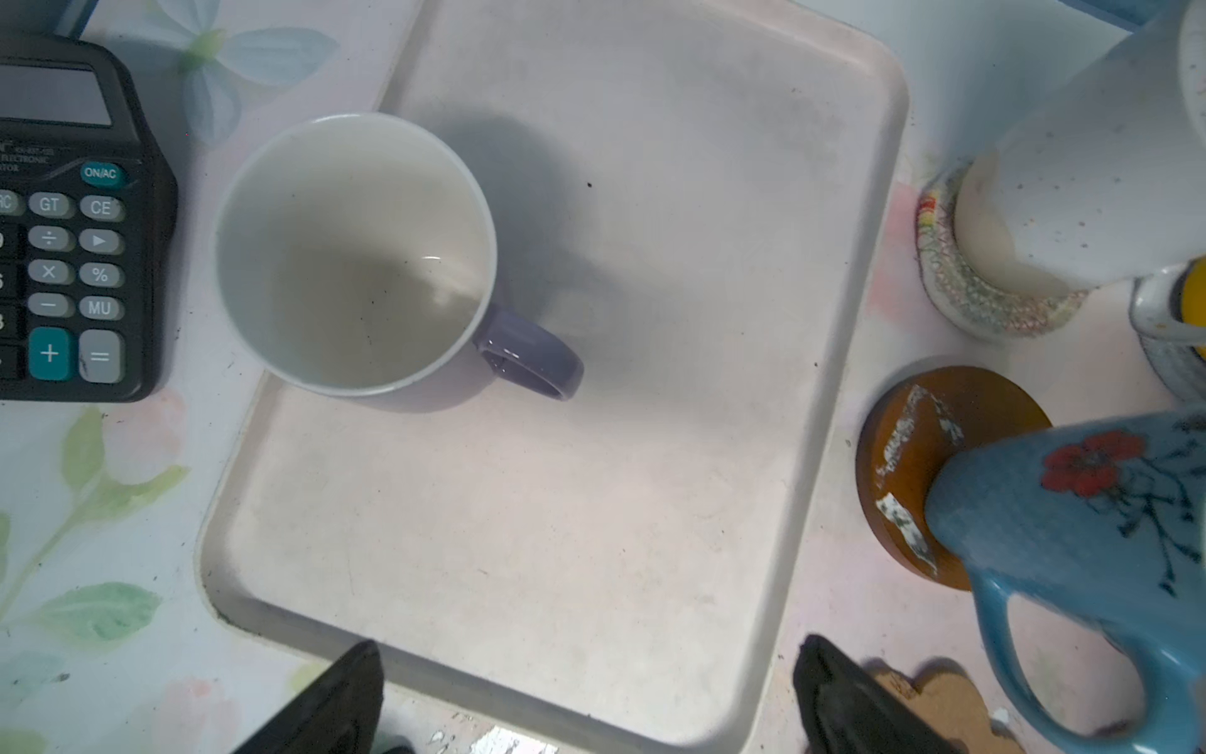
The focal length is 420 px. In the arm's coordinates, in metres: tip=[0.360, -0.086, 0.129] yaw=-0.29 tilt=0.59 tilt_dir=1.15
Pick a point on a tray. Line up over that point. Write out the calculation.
Tray: at (554, 551)
Spot straight below the gripper: (561, 549)
Offset right in the image ≈ -0.004 m
Offset up in the image ≈ -0.001 m
Image right, in the arm's axes = (cos(yaw), sin(yaw)) = (cos(-0.29), sin(-0.29)) = (0.958, -0.286)
Image up, in the arm's axes = (-sin(yaw), cos(yaw)) = (0.286, 0.958)
Move = offset right × image right + offset up × image up = -0.004 × (0.958, -0.286) + (-0.001) × (0.286, 0.958) = (-0.004, 0.000) m
New position = tip + move = (0.360, -0.086) + (-0.004, 0.000) = (0.356, -0.086) m
Length of the move = √((-0.004)² + 0.000²) = 0.004 m
Lined up to begin with (within 0.02 m)? 0.004 < 0.02, so yes
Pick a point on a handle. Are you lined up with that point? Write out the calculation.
Handle: at (529, 357)
Spot straight below the gripper: (561, 549)
Offset right in the image ≈ -0.015 m
Offset up in the image ≈ 0.074 m
Image right, in the arm's axes = (cos(yaw), sin(yaw)) = (cos(-0.29), sin(-0.29)) = (0.958, -0.286)
Image up, in the arm's axes = (-sin(yaw), cos(yaw)) = (0.286, 0.958)
Move = offset right × image right + offset up × image up = -0.015 × (0.958, -0.286) + 0.074 × (0.286, 0.958) = (0.007, 0.075) m
New position = tip + move = (0.360, -0.086) + (0.007, 0.075) = (0.367, -0.011) m
Length of the move = √(0.007² + 0.075²) = 0.075 m
Lined up (within 0.02 m)? 0.075 ≥ 0.02, so no
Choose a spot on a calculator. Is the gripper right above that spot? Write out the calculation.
Calculator: at (85, 174)
Spot straight below the gripper: (561, 549)
Offset right in the image ≈ -0.215 m
Offset up in the image ≈ 0.162 m
Image right, in the arm's axes = (cos(yaw), sin(yaw)) = (cos(-0.29), sin(-0.29)) = (0.958, -0.286)
Image up, in the arm's axes = (-sin(yaw), cos(yaw)) = (0.286, 0.958)
Move = offset right × image right + offset up × image up = -0.215 × (0.958, -0.286) + 0.162 × (0.286, 0.958) = (-0.160, 0.217) m
New position = tip + move = (0.360, -0.086) + (-0.160, 0.217) = (0.200, 0.131) m
Length of the move = √((-0.160)² + 0.217²) = 0.270 m
Lined up (within 0.02 m)? 0.270 ≥ 0.02, so no
